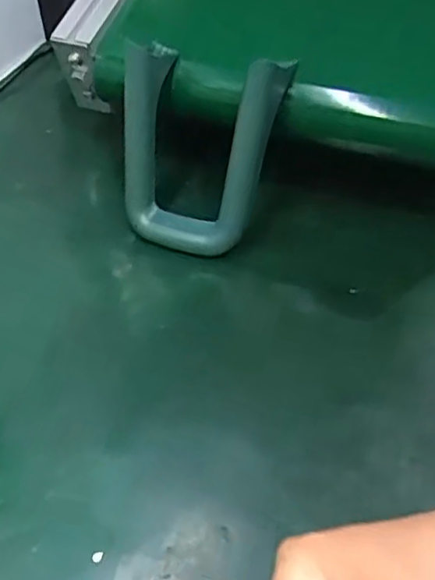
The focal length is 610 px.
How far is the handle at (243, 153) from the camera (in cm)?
50.6
